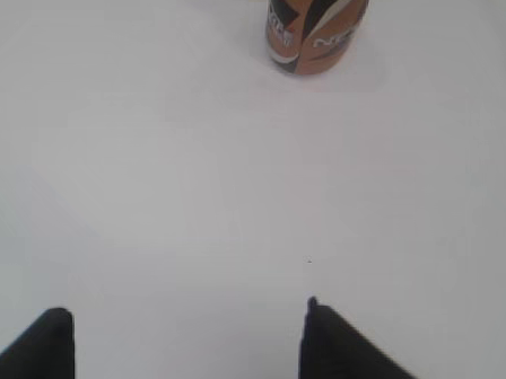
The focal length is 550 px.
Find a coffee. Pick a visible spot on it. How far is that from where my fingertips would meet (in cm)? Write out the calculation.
Where the fingertips would meet: at (187, 347), depth ≈ 12.0 cm
Coffee: at (320, 10), depth ≈ 30.4 cm
Ahead = object depth - fingertip depth = 30.4 - 12.0 = 18.4 cm
Right of the fingertips ≈ 7.6 cm
Down from the fingertips ≈ -13.5 cm
Distance = √(ahead² + right² + down²) = √(18.4² + 7.6² + (-13.5)²) = 24.1 cm
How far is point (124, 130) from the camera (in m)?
0.403
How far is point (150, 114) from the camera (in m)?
0.403
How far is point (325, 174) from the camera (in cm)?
38.4
